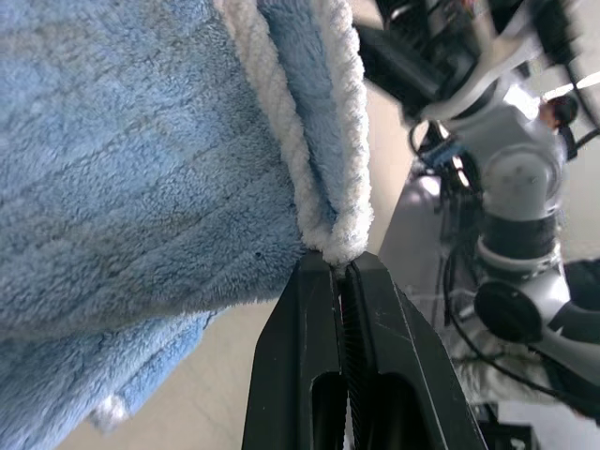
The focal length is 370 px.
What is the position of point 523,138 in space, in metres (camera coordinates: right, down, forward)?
(0.148, -0.059, 0.243)

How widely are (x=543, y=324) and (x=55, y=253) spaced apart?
1.216 feet

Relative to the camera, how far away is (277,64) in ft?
0.32

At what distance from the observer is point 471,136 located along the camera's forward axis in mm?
254

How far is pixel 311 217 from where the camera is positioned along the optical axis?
9.0 centimetres

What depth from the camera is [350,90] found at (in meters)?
0.08

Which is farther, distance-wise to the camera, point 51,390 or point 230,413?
point 230,413

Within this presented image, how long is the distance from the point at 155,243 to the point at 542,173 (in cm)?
26.6

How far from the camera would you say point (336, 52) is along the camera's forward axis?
3.18 inches

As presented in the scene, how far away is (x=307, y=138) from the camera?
9.5 centimetres

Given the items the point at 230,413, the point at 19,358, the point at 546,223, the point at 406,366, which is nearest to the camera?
the point at 406,366

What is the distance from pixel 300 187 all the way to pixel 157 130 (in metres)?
0.04

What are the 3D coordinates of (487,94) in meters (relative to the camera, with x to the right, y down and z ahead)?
(0.111, -0.079, 0.218)

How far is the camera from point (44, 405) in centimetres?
8.8

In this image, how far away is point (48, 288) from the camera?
78mm

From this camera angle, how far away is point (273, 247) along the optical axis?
0.10 m

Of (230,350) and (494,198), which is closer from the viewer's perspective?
(230,350)

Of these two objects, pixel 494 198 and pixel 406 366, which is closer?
pixel 406 366

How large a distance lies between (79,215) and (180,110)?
1.37 inches

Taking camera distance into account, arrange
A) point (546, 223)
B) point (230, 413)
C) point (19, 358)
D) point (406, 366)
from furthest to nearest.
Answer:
point (546, 223) > point (230, 413) > point (19, 358) > point (406, 366)

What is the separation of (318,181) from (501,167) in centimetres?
22.3

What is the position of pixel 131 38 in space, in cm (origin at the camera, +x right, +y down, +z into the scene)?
(-4.1, -4.6, 8.8)
